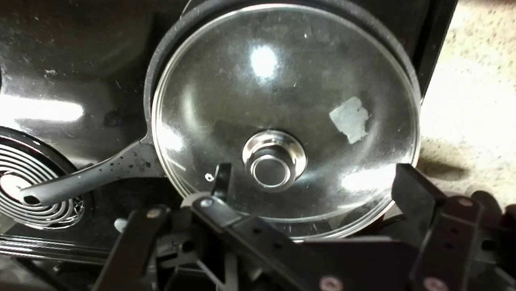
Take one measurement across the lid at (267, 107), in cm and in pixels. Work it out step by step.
Physical size ≈ 24.8 cm
Endpoints: (164, 68), (409, 162)
Size in pixels = √((409 - 164)² + (162 - 68)²) = 262 px
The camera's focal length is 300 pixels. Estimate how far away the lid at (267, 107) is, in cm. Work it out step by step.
Depth = focal length × physical size / size in pixels = 300 × 24.8 / 262 = 28.4 cm
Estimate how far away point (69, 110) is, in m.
0.41
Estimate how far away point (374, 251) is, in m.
0.09
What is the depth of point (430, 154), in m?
0.43
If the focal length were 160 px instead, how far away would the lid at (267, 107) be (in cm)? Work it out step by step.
Depth = focal length × physical size / size in pixels = 160 × 24.8 / 262 = 15.1 cm
